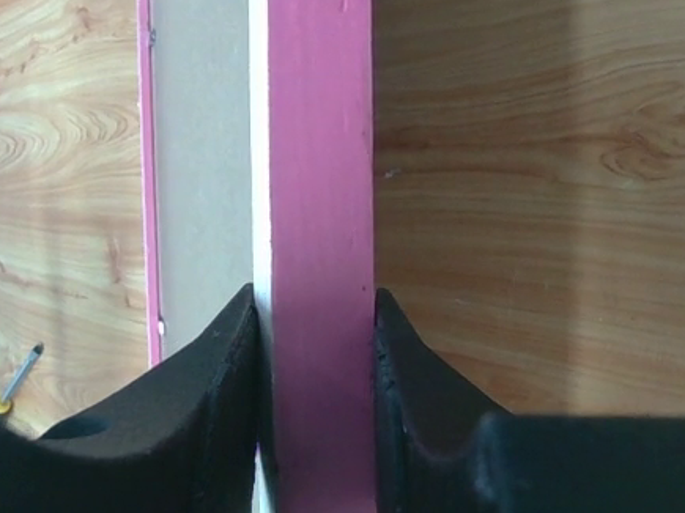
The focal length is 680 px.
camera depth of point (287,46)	11.5 cm
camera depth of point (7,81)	59.4 cm
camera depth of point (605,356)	25.5 cm
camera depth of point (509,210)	27.5 cm
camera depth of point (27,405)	62.4 cm
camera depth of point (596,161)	24.8 cm
